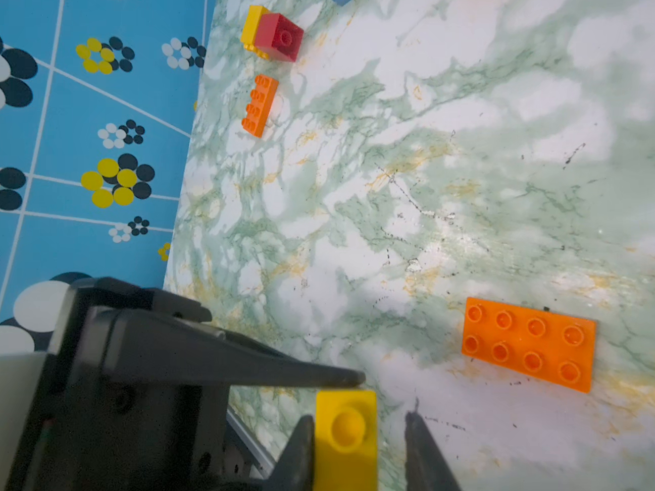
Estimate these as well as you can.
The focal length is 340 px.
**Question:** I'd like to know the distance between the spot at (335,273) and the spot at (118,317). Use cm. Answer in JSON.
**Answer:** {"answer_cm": 18.9}

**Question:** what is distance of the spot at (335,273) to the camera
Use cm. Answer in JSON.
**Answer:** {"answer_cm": 28.7}

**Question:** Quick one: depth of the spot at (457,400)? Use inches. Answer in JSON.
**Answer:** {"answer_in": 7.9}

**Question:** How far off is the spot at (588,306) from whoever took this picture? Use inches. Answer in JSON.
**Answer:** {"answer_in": 6.3}

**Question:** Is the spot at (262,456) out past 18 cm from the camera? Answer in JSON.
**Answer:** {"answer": true}

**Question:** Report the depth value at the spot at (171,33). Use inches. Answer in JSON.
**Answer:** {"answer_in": 22.9}

